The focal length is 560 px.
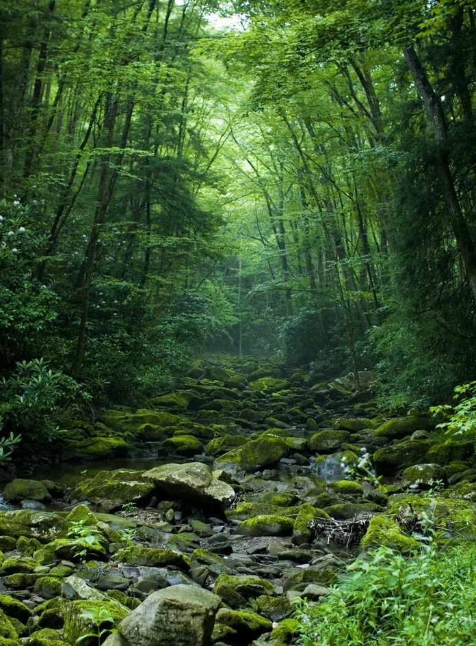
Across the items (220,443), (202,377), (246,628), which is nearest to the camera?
(246,628)

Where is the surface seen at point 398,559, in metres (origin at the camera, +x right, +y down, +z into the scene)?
(0.93, 1.37, 3.17)

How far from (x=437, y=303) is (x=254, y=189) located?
19337mm

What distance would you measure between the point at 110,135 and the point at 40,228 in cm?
286

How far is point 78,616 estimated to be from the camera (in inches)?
151

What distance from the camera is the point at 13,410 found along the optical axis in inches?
338

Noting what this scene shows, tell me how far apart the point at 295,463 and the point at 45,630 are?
26.4ft

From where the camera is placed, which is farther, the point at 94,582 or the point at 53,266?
the point at 53,266

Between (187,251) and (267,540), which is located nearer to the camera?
(267,540)

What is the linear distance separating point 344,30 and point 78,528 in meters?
7.59

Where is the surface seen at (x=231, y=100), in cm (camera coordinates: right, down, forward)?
(-27, -925, 2333)

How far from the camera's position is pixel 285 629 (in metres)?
4.18

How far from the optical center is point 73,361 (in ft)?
41.5

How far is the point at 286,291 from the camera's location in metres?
29.1

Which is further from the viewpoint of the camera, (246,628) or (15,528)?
(15,528)

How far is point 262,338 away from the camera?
122 ft

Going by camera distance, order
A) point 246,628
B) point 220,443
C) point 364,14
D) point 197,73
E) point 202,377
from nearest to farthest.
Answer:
point 246,628 → point 364,14 → point 220,443 → point 197,73 → point 202,377

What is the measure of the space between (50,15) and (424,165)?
867 centimetres

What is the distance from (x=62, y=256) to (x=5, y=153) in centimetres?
277

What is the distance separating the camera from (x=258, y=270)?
34.2m

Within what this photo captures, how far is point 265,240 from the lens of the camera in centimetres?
3046

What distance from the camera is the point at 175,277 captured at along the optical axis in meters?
18.8

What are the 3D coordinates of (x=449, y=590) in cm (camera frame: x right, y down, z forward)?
(129, 163, 334)
